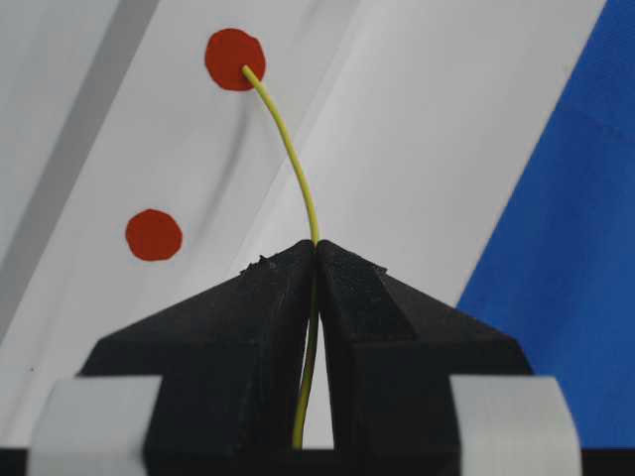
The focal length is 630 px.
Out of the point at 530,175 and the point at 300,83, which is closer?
the point at 300,83

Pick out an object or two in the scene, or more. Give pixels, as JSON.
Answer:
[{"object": "solder", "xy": [290, 149]}]

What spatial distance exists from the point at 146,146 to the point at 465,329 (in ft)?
0.45

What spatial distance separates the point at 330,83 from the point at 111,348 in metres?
0.16

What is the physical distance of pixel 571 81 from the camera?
9.37 inches

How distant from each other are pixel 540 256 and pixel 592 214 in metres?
0.03

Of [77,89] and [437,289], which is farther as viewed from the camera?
[437,289]

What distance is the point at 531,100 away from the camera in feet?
0.76

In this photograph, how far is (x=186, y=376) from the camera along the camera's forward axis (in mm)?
71

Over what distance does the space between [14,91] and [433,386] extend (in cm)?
18.1

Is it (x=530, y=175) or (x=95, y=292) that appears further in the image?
(x=530, y=175)

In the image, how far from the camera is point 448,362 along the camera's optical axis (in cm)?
7.4

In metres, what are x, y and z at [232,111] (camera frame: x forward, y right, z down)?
(0.196, -0.023, -0.038)

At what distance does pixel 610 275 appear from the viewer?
258 mm

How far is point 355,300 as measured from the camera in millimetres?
103

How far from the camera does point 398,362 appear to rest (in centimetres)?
7.4

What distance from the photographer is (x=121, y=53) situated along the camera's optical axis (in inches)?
7.59

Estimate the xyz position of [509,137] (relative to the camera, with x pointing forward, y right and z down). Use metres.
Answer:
(0.231, 0.074, -0.035)
